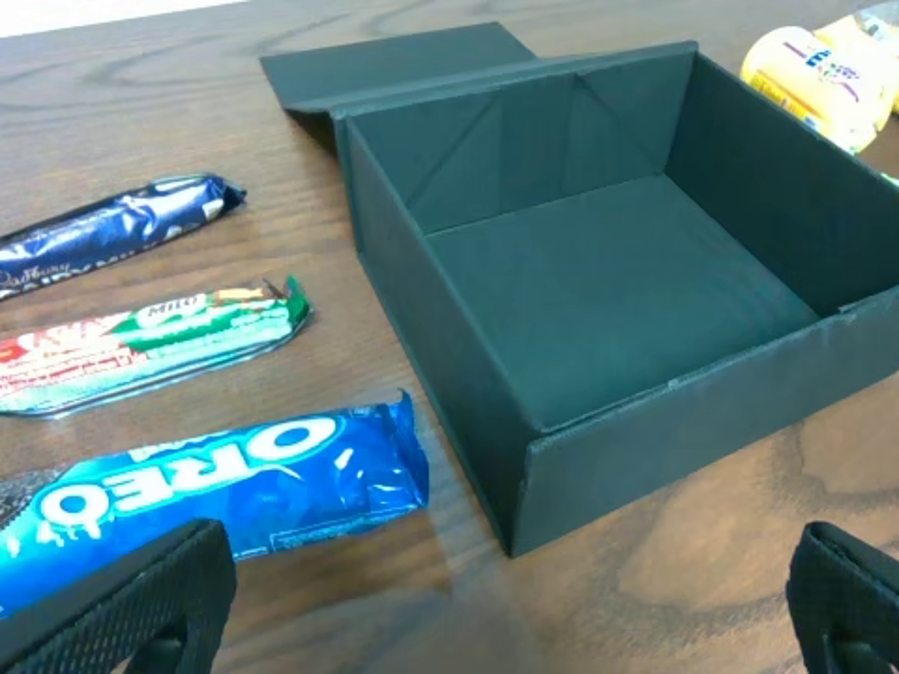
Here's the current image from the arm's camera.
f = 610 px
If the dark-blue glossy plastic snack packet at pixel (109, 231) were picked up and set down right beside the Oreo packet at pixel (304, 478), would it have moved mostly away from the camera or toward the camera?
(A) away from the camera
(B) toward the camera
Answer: B
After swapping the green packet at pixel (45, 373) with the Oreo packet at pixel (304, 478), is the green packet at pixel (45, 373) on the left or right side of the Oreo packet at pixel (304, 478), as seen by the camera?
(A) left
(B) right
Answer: B
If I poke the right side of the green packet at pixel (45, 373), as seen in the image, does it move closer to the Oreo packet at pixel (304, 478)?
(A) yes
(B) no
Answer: B
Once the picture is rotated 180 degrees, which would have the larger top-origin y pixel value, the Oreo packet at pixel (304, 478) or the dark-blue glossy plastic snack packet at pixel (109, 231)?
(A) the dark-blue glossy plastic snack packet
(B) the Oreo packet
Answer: A
